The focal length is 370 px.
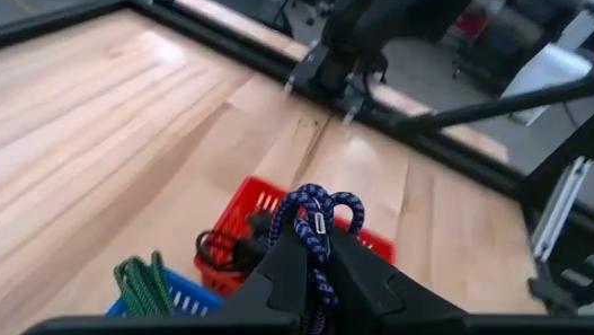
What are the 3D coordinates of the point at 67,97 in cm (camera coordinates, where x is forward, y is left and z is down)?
(41.2, 26.5, -8.1)

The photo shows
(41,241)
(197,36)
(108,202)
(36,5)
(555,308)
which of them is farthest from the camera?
(36,5)

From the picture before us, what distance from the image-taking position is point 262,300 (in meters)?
0.06

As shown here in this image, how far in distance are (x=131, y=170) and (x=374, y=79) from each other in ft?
1.65

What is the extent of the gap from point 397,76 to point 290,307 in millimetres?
3273

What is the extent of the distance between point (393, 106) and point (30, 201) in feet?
1.87

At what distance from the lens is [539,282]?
0.46 meters

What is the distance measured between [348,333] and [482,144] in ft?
2.30

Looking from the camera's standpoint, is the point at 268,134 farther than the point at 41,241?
Yes

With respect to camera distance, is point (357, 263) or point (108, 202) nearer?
point (357, 263)

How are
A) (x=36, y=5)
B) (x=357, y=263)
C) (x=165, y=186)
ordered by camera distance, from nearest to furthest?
1. (x=357, y=263)
2. (x=165, y=186)
3. (x=36, y=5)

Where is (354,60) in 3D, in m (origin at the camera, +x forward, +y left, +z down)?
(0.567, -0.087, -0.163)

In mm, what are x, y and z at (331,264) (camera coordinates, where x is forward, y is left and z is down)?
(88, -8, 23)

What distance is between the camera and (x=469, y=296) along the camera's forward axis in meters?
0.41

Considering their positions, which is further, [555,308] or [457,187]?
[457,187]

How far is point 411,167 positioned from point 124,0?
0.54 m

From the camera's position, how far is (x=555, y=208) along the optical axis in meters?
0.52

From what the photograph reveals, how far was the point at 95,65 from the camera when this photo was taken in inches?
18.68

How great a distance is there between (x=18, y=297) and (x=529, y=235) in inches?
24.11

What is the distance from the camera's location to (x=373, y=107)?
1.982 ft

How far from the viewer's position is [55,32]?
1.635ft

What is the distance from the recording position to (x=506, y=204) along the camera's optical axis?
1.900 ft

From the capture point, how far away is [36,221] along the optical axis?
0.29 metres
